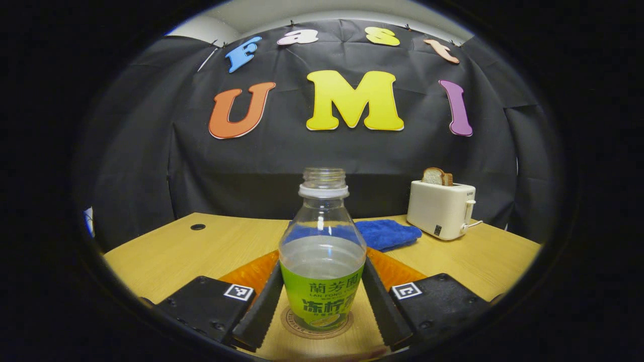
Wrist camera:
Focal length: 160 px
Tell me which of pixel (432, 232) and pixel (301, 151) sits nearer to the lens. Tell me briefly.
Pixel (432, 232) is closer.
From the viewpoint of this shot, is pixel (431, 137) under 70 cm away? Yes or no?
Yes.
The blue cloth at (387, 234) closer than 16 cm to the lens? Yes or no?
No.
please estimate depth for the white toaster at (440, 208)
Tell me briefly.
32.4 cm.
What distance is pixel (422, 149) from the camera at? Tell me briefly.
Pixel (422, 149) sits about 47.0 cm away.
Is pixel (248, 273) nearer than 6 cm to the camera or not? Yes or no?
No.
Is the gap between the camera and pixel (328, 166) smaller than 30 cm? Yes or no?
No.
What's the range from the camera to pixel (404, 106)? Tell me briefly.
Estimated at 47.2 cm.
